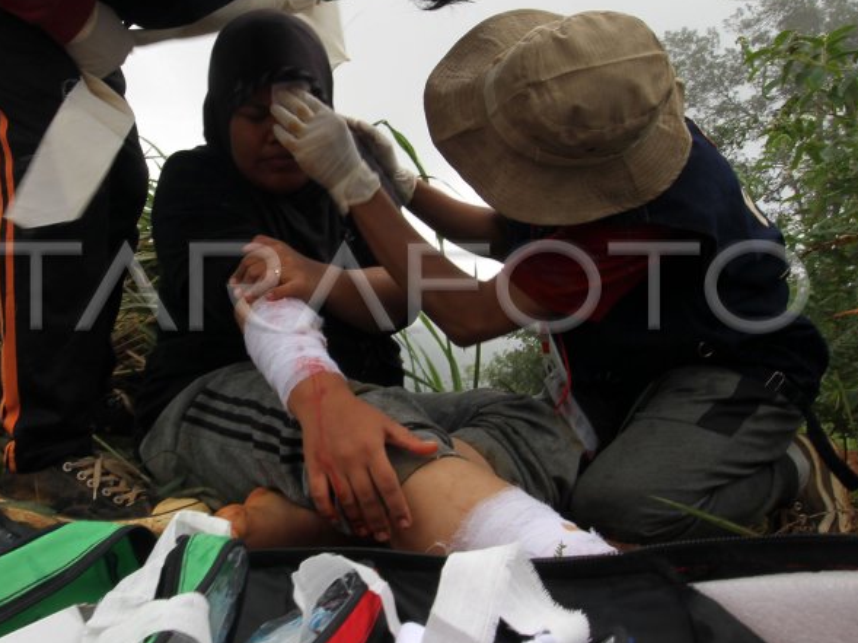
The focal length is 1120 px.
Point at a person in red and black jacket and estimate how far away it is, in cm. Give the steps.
Position in the image: (606, 267)
Endpoints: (443, 63), (820, 525)
Size in pixels = sqrt((820 - 443)**2 + (525 - 63)**2) = 596 px
Real size ~ 71.3 cm
Distance from the camera = focal length * real size / size in pixels = 1120 * 71.3 / 596 = 134.0 cm
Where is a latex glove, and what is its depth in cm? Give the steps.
Position in the image: (324, 149)
Endpoints: (277, 92), (366, 200)
Size in pixels = sqrt((366 - 277)**2 + (200 - 92)**2) = 140 px
Real size ~ 17.7 cm
Distance from the camera = focal length * real size / size in pixels = 1120 * 17.7 / 140 = 141.6 cm
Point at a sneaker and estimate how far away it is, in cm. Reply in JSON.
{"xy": [83, 487], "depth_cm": 155.2}
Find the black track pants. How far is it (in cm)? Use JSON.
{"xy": [25, 258], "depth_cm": 154.2}
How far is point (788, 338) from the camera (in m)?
1.359
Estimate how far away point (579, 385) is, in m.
1.503
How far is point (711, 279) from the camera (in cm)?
133.5
